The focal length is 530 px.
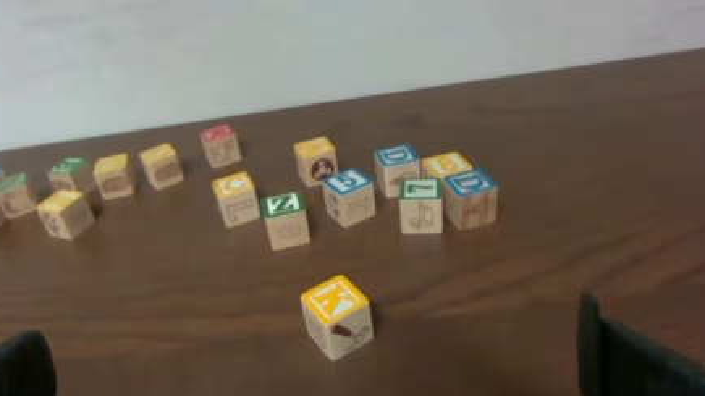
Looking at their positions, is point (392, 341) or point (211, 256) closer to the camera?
point (392, 341)

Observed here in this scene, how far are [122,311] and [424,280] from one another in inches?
8.20

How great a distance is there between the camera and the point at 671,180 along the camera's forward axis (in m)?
0.422

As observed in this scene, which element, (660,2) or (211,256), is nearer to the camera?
(211,256)

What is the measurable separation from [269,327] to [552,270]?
18.4 cm

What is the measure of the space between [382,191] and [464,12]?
0.256 meters

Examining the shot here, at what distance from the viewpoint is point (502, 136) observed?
0.505 meters

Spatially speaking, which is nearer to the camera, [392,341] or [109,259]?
[392,341]

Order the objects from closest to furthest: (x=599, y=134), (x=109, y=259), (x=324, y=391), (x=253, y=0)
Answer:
1. (x=324, y=391)
2. (x=109, y=259)
3. (x=599, y=134)
4. (x=253, y=0)

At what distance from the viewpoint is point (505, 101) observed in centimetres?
56.9

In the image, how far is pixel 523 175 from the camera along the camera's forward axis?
1.464 ft

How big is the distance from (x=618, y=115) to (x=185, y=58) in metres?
0.446

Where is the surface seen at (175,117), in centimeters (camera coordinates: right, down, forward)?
(-20.9, -9.5, 60.0)

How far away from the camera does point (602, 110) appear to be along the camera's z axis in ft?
1.735

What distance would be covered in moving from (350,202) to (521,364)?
16.5 cm

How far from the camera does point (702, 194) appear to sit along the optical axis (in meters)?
0.403

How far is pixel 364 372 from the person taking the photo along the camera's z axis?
295mm

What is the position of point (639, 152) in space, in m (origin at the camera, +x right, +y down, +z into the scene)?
(0.240, -0.038, 0.460)

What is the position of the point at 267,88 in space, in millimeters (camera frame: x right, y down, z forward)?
(-99, -126, 594)

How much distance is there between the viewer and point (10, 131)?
0.585m

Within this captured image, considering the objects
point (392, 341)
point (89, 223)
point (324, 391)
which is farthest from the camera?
point (89, 223)

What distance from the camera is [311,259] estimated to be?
0.381m

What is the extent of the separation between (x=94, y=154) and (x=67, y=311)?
0.855 feet
